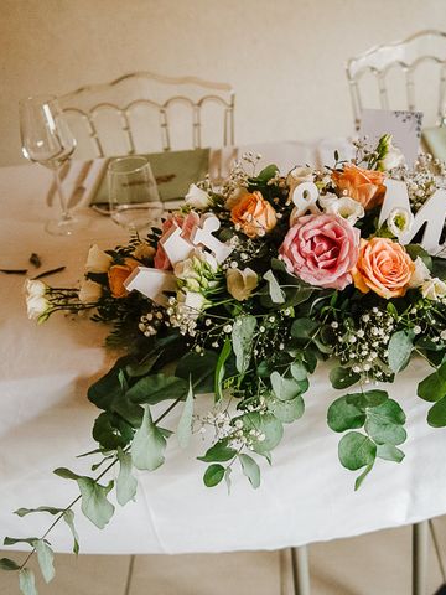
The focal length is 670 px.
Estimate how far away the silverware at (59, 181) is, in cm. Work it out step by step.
Edges: (60, 162), (55, 203)
Real size ≈ 10.5 cm
Apparent size = √((60 - 55)² + (203 - 162)²) = 41 px
Depth = focal length · real size / apparent size = 670 · 10.5 / 41 = 171.6 cm
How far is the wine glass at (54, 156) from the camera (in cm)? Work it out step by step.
Edges: (43, 97), (57, 234)
Real size ≈ 29.1 cm
Apparent size = √((57 - 43)² + (234 - 97)²) = 138 px
Depth = focal length · real size / apparent size = 670 · 29.1 / 138 = 141.3 cm
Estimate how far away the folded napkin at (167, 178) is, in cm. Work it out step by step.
Edges: (98, 183), (207, 172)
Real size ≈ 28.0 cm
Apparent size = √((207 - 98)² + (183 - 172)²) = 110 px
Depth = focal length · real size / apparent size = 670 · 28.0 / 110 = 170.5 cm
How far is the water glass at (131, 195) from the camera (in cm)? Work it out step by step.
Edges: (134, 156), (135, 235)
Real size ≈ 16.2 cm
Apparent size = √((135 - 134)² + (235 - 156)²) = 79 px
Depth = focal length · real size / apparent size = 670 · 16.2 / 79 = 137.4 cm
